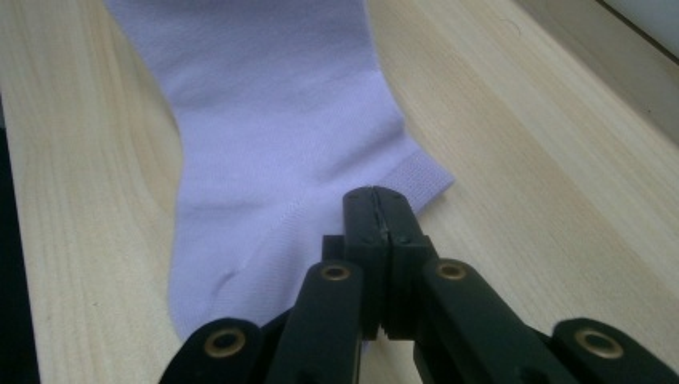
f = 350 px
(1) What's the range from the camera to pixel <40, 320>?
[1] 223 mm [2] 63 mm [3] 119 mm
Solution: [3] 119 mm
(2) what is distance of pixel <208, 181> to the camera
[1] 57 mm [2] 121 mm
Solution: [2] 121 mm
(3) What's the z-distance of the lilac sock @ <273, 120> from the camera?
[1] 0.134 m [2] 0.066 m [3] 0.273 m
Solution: [1] 0.134 m
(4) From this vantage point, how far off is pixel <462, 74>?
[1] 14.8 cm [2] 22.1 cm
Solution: [1] 14.8 cm
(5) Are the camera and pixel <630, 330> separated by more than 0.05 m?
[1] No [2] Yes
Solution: [2] Yes
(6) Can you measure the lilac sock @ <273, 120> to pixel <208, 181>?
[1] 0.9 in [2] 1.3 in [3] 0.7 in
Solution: [2] 1.3 in
